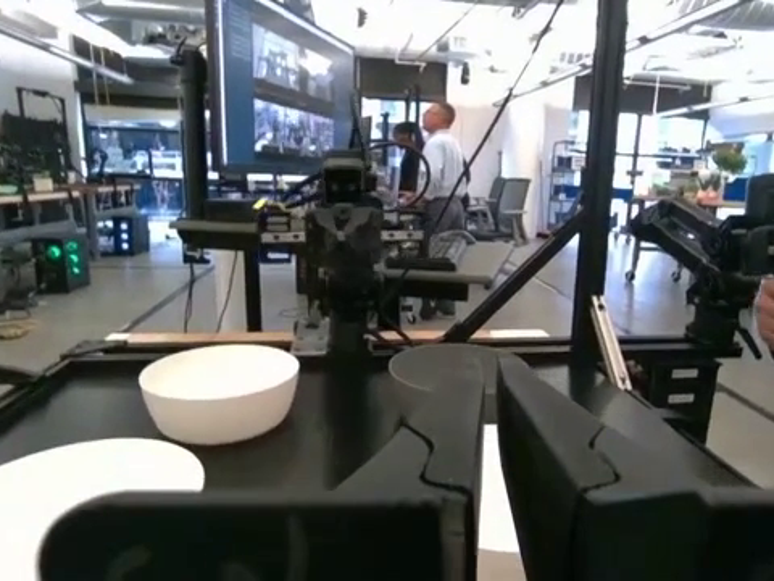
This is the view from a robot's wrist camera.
<question>What would it take, sideways and vertically, for the arm to point at the white bowl @ x=239, y=405? Reply in plain English.</question>
<answer>The in-plane displacement between the gripper axis and the white bowl @ x=239, y=405 amounts to 20.5 cm left and 21.2 cm down.</answer>
<question>Quick check: fingertips to the white bowl @ x=239, y=405, along the approach axis, how far? Reply in plain English.</question>
<answer>In the gripper's forward direction, the gap from the tips to the white bowl @ x=239, y=405 measures 33.2 cm.</answer>
